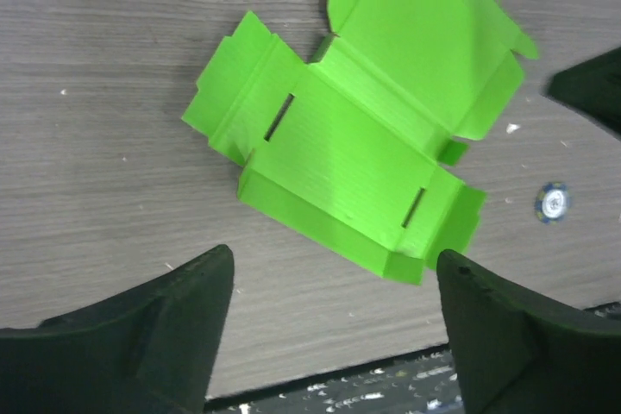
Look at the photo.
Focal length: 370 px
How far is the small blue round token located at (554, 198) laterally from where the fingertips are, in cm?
20.1 cm right to line up with the small blue round token located at (554, 198).
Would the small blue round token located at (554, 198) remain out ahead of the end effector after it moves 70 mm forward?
yes
